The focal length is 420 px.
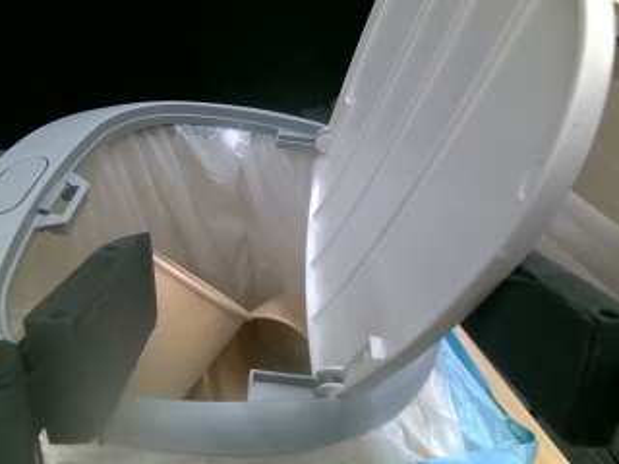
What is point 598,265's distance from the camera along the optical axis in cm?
164.1

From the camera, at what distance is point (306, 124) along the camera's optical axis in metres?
0.246

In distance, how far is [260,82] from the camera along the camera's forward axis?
143.2 cm

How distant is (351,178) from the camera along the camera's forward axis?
0.195m

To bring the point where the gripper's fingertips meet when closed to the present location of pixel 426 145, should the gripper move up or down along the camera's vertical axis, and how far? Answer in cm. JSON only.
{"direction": "up", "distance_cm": 3.3}

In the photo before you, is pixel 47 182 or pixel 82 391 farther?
pixel 47 182

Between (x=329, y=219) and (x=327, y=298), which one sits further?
(x=329, y=219)

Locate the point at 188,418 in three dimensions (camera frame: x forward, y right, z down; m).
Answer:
(0.124, -0.037, 0.056)

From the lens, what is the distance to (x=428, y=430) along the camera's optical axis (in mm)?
143

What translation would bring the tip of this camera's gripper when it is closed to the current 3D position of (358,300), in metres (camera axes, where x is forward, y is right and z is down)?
(0.035, 0.019, 0.017)

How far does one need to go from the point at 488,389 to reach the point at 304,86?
57.81 inches

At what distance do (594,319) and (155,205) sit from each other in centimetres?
25.0

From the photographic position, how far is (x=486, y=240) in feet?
0.252

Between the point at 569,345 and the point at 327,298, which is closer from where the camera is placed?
the point at 569,345

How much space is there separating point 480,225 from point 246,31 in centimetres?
136.5

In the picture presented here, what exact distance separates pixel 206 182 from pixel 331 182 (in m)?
0.091

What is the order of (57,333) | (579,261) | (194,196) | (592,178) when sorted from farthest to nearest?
(579,261) → (592,178) → (194,196) → (57,333)

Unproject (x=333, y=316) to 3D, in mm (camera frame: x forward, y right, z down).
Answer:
(165, 9, 33)

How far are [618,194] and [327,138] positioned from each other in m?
1.483

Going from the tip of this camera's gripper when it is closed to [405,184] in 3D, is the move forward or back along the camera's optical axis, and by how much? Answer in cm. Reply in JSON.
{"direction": "forward", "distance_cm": 2.8}

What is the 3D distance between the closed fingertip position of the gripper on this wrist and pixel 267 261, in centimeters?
20.7

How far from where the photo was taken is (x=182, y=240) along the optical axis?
0.972 feet

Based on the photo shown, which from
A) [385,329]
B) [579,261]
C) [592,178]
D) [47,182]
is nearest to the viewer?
[385,329]

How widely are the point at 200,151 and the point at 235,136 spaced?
24 mm

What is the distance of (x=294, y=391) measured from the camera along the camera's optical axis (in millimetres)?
140

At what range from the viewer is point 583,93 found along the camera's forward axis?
0.255 feet

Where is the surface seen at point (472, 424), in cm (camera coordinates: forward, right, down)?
(14.4, 5.4, 6.4)
